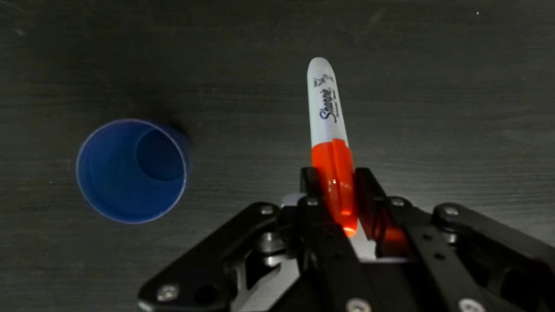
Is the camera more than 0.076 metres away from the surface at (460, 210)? yes
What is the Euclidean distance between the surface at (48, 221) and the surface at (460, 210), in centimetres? 34.7 centimetres
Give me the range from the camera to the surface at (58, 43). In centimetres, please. 28.3 centimetres
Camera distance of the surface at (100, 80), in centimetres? 29.1 centimetres
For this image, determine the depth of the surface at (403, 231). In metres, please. 0.102 metres
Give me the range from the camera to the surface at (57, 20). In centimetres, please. 28.0 centimetres
